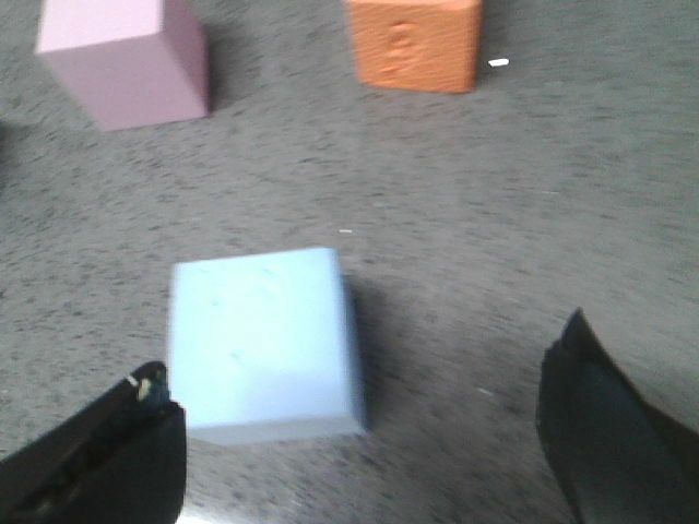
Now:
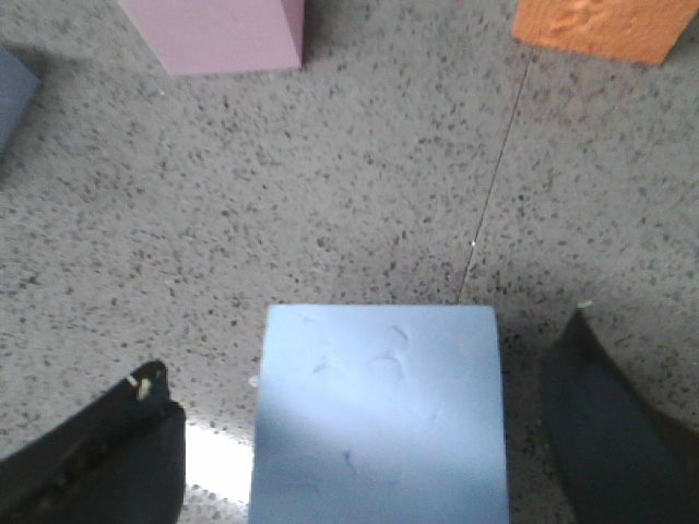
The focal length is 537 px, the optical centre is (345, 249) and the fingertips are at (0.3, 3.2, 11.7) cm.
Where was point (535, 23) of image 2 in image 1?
[370, 70]
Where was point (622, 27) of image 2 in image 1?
[430, 67]
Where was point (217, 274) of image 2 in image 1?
[150, 274]
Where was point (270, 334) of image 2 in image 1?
[179, 283]
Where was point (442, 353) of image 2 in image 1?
[297, 280]
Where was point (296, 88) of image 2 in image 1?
[204, 131]
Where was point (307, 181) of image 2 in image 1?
[216, 198]
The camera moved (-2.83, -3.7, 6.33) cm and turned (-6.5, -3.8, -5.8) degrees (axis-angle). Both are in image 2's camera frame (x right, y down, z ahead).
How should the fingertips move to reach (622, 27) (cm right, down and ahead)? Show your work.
In image 1: (430, 67)
Lens distortion: small
Corrected for the turn = (430, 67) rotated by (6.5, 3.8, 5.8) degrees = (494, 5)
Disparity in x = 494 - 622 = -128 px
Pixels from centre = 494 - 345 = 149 px
Depth = (focal length * move right - pixels from centre * move ahead) / disparity = (537 * (-2.83) - 149 * 6.33) / (-128) = (-1519.71 - 943.17) / (-128) = -2462.88 / (-128) = 19.2 cm
Right of the camera ~ 9.8 cm
Down from the camera ~ -7.8 cm
Offset = (right, down, depth) - fingertips = (9.8, -7.8, 19.2) - (0.3, 3.2, 11.7) = (9.5, -11.0, 7.5) cm
Between the fingers? no
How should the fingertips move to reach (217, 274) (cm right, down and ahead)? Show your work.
In image 1: (150, 274)
Lens distortion: small
Corrected for the turn = (150, 274) rotated by (6.5, 3.8, 5.8) degrees = (190, 195)
Disparity in y = 195 - 274 = -79 px
Pixels from centre = 195 - 249 = -54 px
Depth = (focal length * move down - pixels from centre * move ahead) / disparity = (537 * (-3.7) - (-54) * 6.33) / (-79) = (-1986.9 - (-341.82)) / (-79) = -1645.08 / (-79) = 20.8 cm
Right of the camera = (x - centre x) * depth / focal length = (217 - 345) * 20.8 / 537 = -5.0 cm
Down from the camera = (y - centre y) * depth / focal length = (274 - 249) * 20.8 / 537 = 1.0 cm
Offset = (right, down, depth) - fingertips = (-5.0, 1.0, 20.8) - (0.3, 3.2, 11.7) = (-5.3, -2.2, 9.1) cm
Between the fingers? no
